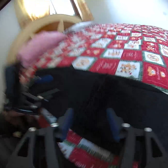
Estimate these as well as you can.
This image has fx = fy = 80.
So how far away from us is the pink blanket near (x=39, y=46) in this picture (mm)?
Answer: 627 mm
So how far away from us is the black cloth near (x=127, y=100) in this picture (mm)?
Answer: 131 mm
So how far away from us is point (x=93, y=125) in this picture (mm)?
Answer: 135 mm
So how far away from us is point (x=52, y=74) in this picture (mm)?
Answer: 284 mm
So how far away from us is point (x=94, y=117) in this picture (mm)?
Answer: 143 mm
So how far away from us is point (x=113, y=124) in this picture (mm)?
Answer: 78 mm
